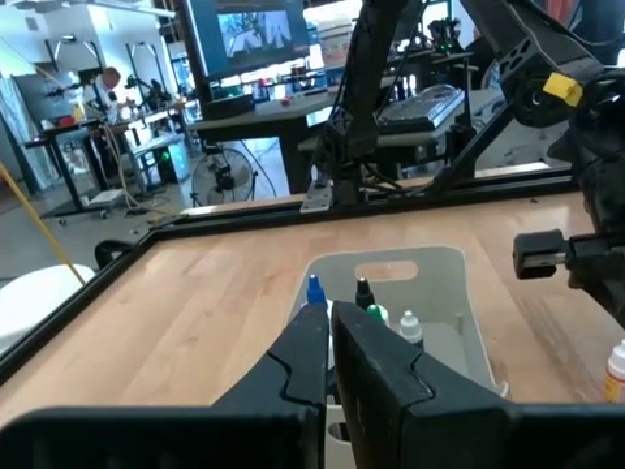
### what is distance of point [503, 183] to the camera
0.722 m

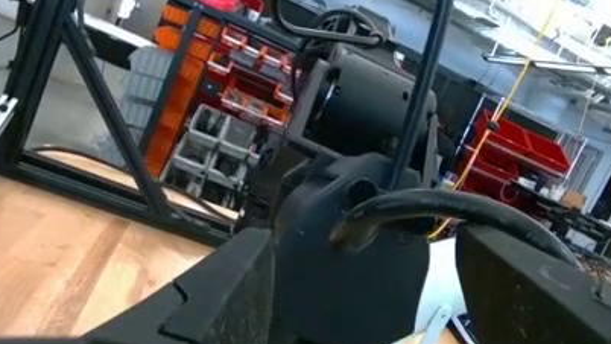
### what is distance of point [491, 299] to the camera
0.089 m

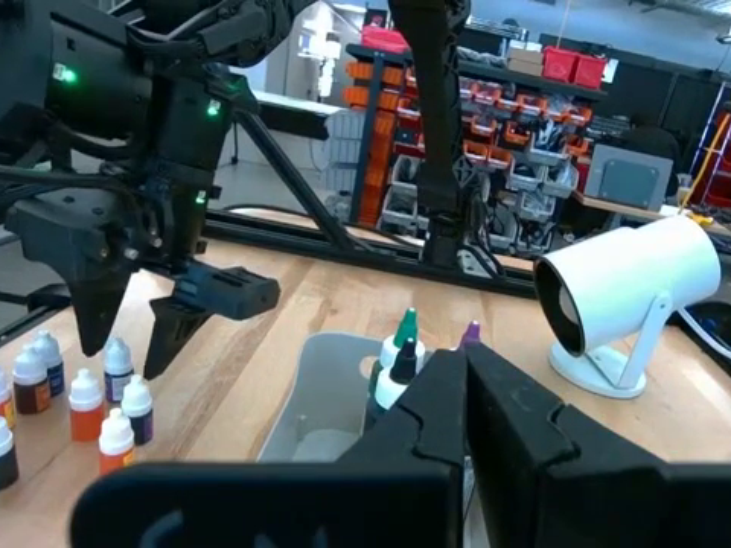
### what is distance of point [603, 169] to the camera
2.039 m

